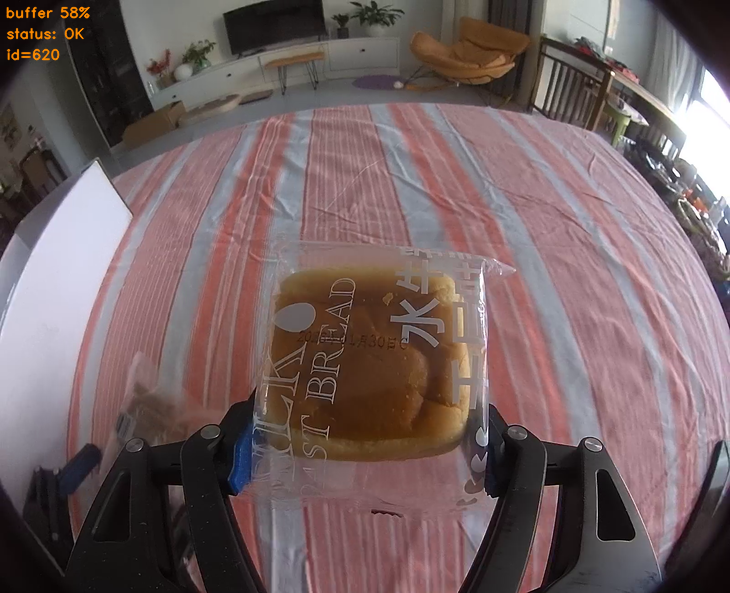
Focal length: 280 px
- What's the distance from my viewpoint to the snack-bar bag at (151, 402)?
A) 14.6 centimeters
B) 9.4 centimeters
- A)
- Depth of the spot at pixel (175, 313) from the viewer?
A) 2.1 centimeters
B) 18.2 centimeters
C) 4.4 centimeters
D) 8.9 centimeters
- B)
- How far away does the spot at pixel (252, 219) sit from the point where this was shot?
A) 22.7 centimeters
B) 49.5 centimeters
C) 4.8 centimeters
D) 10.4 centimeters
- A)
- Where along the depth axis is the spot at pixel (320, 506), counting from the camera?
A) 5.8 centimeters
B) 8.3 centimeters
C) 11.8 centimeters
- C)
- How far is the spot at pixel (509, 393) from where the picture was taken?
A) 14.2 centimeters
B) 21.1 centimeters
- A)
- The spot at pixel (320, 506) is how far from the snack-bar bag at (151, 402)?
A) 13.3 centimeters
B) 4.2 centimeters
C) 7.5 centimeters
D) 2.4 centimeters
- A)
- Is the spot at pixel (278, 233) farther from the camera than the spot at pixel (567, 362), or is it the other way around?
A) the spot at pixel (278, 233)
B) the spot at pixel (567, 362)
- A)
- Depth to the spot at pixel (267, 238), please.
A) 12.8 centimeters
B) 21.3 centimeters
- B)
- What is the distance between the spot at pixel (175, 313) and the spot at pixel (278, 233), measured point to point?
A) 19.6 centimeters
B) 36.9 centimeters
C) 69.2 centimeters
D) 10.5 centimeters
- D)
